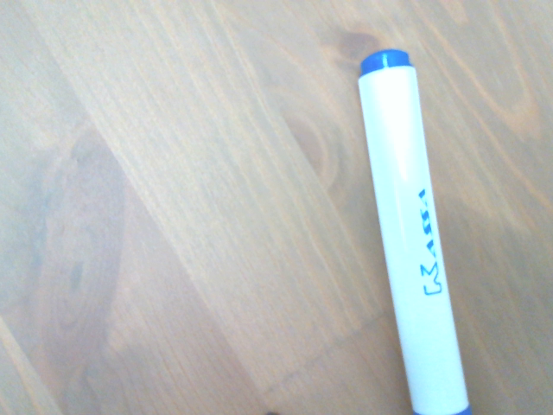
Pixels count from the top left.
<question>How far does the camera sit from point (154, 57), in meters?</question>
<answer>0.14</answer>
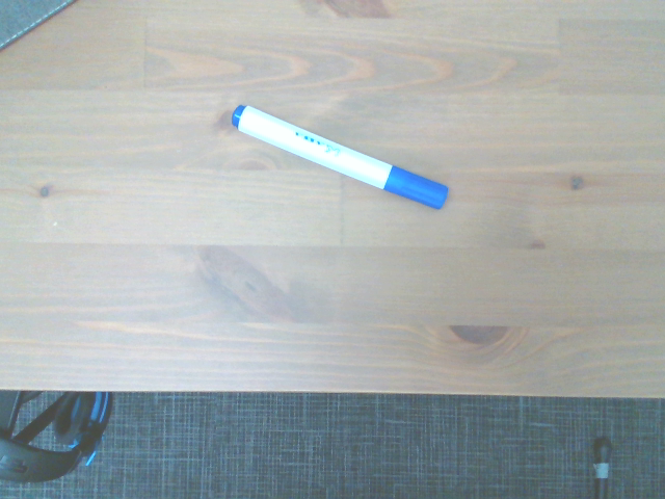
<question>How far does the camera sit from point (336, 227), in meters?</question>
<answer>0.37</answer>
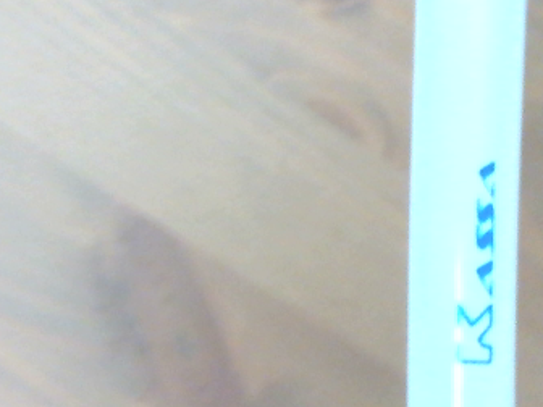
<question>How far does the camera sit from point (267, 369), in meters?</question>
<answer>0.25</answer>
